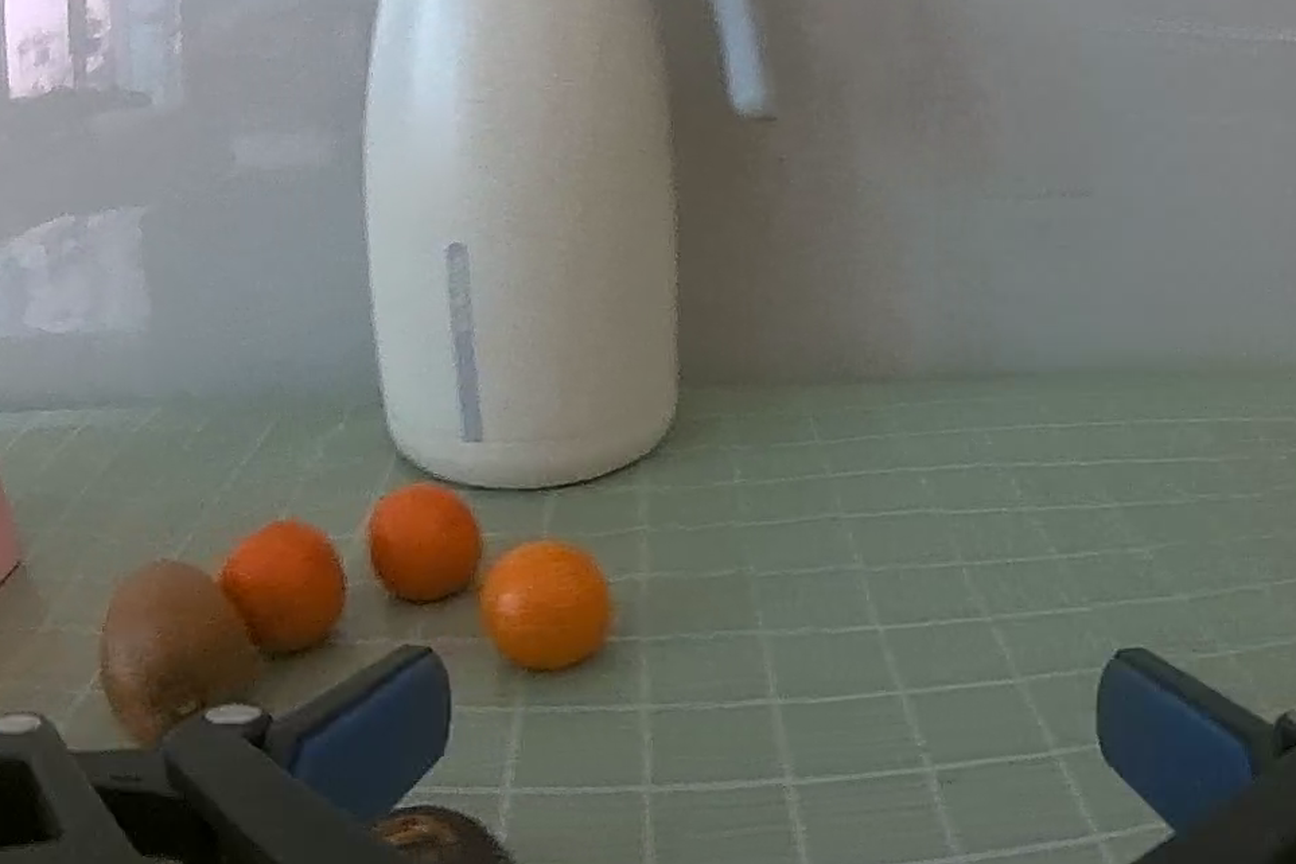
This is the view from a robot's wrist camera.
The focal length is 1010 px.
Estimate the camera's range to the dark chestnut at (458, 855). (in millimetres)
approximately 194 mm
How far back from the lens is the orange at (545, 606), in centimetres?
approximately 28.3 cm
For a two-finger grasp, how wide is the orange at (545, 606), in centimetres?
approximately 4.0 cm
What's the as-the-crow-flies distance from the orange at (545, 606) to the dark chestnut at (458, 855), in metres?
approximately 0.098 m
